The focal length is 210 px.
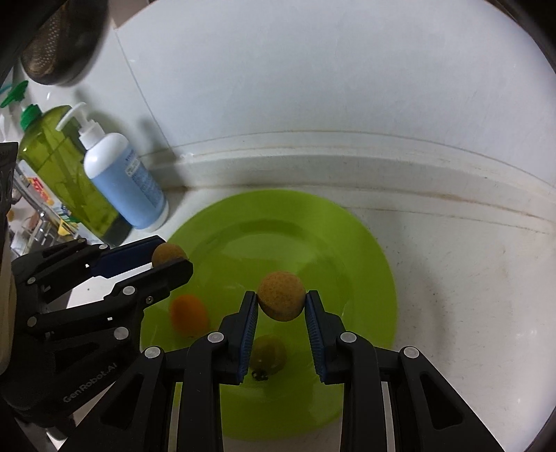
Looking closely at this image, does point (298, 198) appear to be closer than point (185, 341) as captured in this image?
No

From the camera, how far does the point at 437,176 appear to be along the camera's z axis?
18.1 cm

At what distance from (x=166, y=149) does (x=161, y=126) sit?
1.49 inches

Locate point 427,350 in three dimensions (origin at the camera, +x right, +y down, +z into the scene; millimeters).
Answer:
(118, 89, 125)

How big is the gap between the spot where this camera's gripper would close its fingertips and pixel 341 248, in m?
0.072

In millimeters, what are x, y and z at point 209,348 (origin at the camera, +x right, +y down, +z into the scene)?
(-27, 42, 71)

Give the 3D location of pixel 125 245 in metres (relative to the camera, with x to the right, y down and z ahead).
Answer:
(-0.106, 0.005, 0.118)

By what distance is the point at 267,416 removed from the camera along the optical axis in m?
0.110

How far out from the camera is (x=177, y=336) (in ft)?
0.516

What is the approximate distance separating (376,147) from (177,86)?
0.708ft

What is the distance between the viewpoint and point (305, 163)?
21.5 centimetres

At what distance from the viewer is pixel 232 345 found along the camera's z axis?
77mm

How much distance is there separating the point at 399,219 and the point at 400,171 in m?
0.052

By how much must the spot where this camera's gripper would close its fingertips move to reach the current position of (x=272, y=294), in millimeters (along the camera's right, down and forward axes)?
(-6, -7, -16)

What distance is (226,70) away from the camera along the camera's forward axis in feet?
0.484

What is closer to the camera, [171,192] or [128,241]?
[128,241]

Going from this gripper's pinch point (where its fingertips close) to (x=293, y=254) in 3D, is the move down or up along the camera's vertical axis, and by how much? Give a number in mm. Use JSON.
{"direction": "up", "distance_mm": 23}

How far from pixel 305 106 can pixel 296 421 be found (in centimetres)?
25.6

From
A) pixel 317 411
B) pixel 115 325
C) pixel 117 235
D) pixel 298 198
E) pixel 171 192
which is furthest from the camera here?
pixel 171 192

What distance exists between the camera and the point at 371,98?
0.150m

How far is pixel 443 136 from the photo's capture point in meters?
0.155

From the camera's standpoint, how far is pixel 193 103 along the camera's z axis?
0.181 metres

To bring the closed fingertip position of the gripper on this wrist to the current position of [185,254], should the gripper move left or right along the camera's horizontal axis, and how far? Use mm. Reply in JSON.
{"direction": "left", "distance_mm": 68}

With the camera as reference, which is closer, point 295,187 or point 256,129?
point 256,129

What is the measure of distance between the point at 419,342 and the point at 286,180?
21.4 cm

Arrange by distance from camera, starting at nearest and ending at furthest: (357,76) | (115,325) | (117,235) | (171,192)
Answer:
1. (115,325)
2. (357,76)
3. (117,235)
4. (171,192)

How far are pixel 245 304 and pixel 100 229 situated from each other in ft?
0.818
